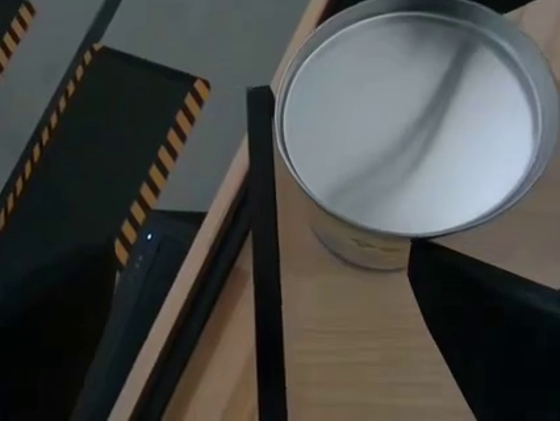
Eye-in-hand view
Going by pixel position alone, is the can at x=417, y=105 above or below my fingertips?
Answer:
above
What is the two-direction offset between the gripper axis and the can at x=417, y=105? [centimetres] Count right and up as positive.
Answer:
3.7, 3.8
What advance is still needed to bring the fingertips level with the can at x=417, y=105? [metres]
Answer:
0.015
